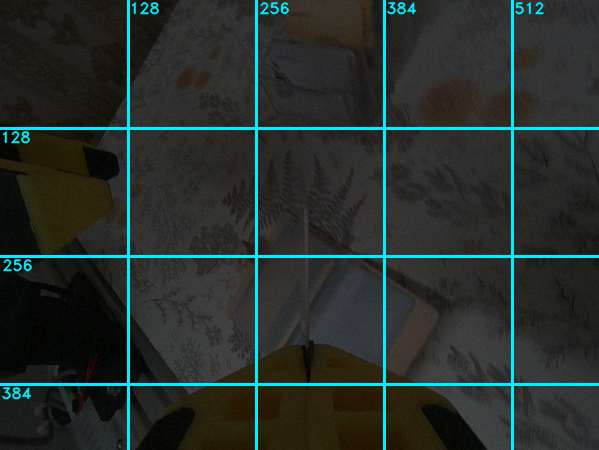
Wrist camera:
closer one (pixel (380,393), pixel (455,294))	pixel (380,393)
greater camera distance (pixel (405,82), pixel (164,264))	pixel (164,264)
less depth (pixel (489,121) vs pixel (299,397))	pixel (299,397)
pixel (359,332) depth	23.9 centimeters
